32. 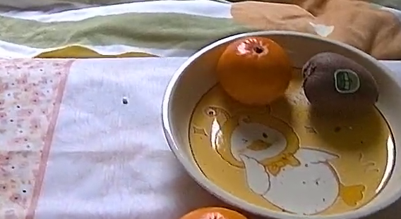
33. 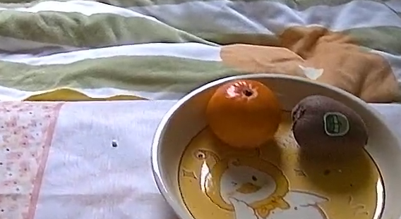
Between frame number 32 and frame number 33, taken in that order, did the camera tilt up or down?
Up
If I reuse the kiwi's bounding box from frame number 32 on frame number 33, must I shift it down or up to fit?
Down
